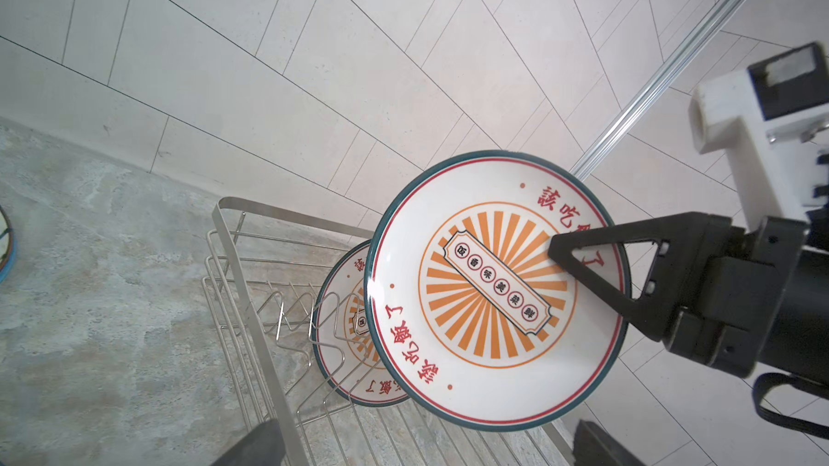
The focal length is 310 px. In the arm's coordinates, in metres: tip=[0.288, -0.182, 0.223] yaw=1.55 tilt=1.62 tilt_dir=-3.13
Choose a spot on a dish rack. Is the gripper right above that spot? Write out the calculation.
Dish rack: at (372, 462)
Spot straight below the gripper: below the picture
Error right in the picture ≈ 0.090 m
Error up in the picture ≈ 0.156 m
Picture right, in the arm's axes = (cos(yaw), sin(yaw)) = (cos(1.55), sin(1.55)) = (0.021, 1.000)
Picture up, in the arm's axes = (-sin(yaw), cos(yaw)) = (-1.000, 0.021)
Move = error right · picture right + error up · picture up = 0.090 · (0.021, 1.000) + 0.156 · (-1.000, 0.021) = (-0.154, 0.093) m
Goal = tip + move = (0.288, -0.182) + (-0.154, 0.093) = (0.134, -0.089) m
Length of the move = √((-0.154)² + 0.093²) = 0.180 m
Lined up (within 0.02 m)? 0.180 ≥ 0.02, so no
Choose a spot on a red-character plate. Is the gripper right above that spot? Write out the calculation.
Red-character plate: at (498, 341)
Spot straight below the gripper: below the picture
Error right in the picture ≈ 0.074 m
Error up in the picture ≈ 0.115 m
Picture right, in the arm's axes = (cos(yaw), sin(yaw)) = (cos(1.55), sin(1.55)) = (0.021, 1.000)
Picture up, in the arm's axes = (-sin(yaw), cos(yaw)) = (-1.000, 0.021)
Move = error right · picture right + error up · picture up = 0.074 · (0.021, 1.000) + 0.115 · (-1.000, 0.021) = (-0.113, 0.076) m
Goal = tip + move = (0.288, -0.182) + (-0.113, 0.076) = (0.175, -0.106) m
Length of the move = √((-0.113)² + 0.076²) = 0.136 m
Lined up (within 0.02 m)? 0.136 ≥ 0.02, so no
